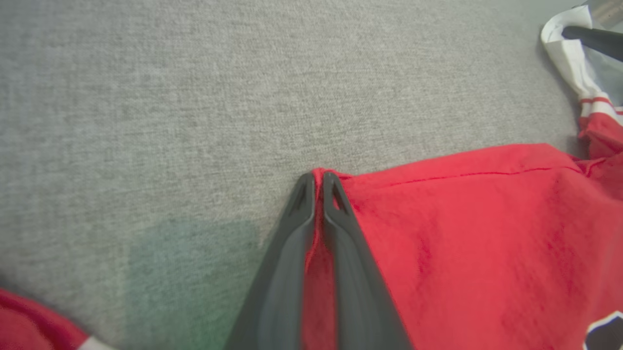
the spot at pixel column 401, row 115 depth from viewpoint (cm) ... 11.4
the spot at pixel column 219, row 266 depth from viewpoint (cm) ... 7.4
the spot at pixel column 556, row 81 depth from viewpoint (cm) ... 18.1
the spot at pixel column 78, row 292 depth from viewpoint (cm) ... 6.1
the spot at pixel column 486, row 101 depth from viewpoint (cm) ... 14.2
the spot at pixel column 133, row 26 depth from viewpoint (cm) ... 8.6
